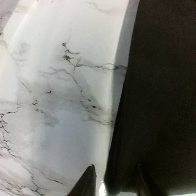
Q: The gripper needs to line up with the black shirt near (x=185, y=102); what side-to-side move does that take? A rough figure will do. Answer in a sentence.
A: To be in line with the black shirt near (x=185, y=102), the fingertips should slide 5 cm right.
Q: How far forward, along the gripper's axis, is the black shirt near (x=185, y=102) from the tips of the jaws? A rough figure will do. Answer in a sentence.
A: The black shirt near (x=185, y=102) lies ahead of the gripper tips, along the gripper axis, by 2 cm.
